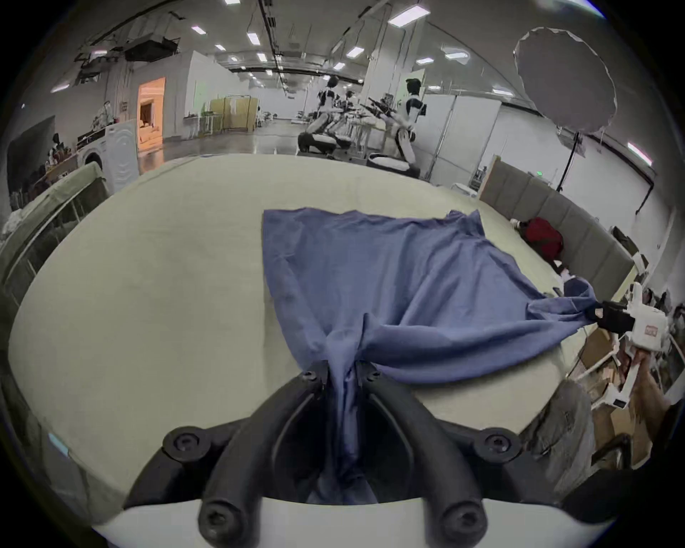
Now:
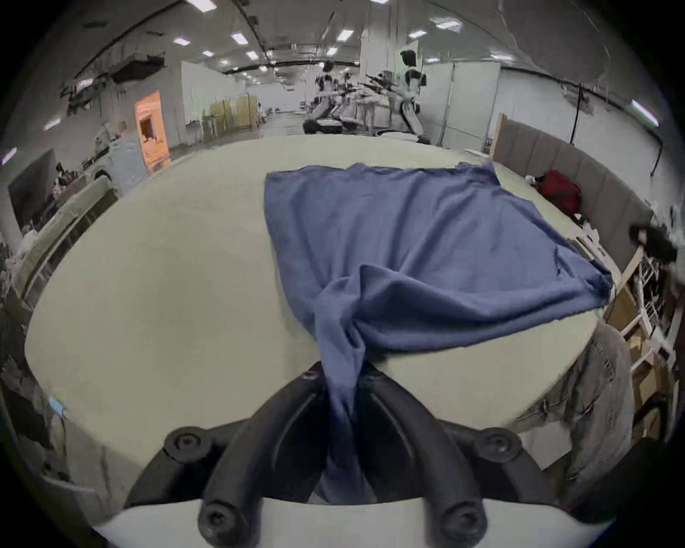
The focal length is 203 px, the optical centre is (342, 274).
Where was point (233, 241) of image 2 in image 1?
[229, 303]
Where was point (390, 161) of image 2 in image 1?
[384, 207]
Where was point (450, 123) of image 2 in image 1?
[442, 154]
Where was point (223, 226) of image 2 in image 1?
[217, 280]
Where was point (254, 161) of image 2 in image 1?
[248, 186]
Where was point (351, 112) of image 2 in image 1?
[347, 131]
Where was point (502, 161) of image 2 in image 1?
[490, 201]
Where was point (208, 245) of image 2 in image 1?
[203, 303]
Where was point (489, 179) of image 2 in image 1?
[475, 230]
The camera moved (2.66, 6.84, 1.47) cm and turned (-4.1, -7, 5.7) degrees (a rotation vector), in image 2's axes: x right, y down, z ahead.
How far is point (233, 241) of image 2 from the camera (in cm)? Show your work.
Match in image 1: (229, 303)
Lens distortion: too large to triangulate
Depth ≈ 21.4 cm
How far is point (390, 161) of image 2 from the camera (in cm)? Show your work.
Match in image 1: (384, 207)
Lens distortion: too large to triangulate
Depth ≈ 48.9 cm
